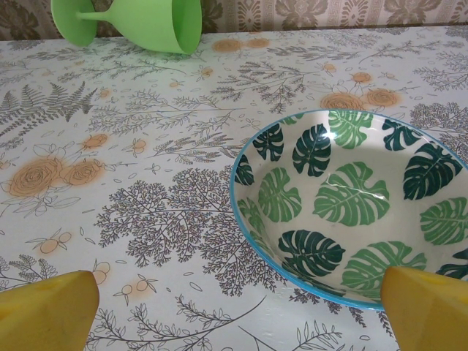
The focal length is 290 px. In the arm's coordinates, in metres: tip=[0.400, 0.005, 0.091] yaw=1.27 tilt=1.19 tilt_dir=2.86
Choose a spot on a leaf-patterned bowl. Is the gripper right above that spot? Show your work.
Leaf-patterned bowl: at (344, 197)
Where the gripper would land: (249, 341)
Offset right in the picture ≈ 0.067 m
Offset up in the picture ≈ 0.078 m
Picture right, in the arm's axes = (cos(yaw), sin(yaw)) = (cos(1.27), sin(1.27)) = (0.296, 0.955)
Picture up, in the arm's axes = (-sin(yaw), cos(yaw)) = (-0.955, 0.296)
Move = offset right · picture right + offset up · picture up = 0.067 · (0.296, 0.955) + 0.078 · (-0.955, 0.296) = (-0.055, 0.087) m
Goal = tip + move = (0.400, 0.005) + (-0.055, 0.087) = (0.345, 0.092) m
Length of the move = √((-0.055)² + 0.087²) = 0.103 m
Lined up (within 0.02 m)? 0.103 ≥ 0.02, so no
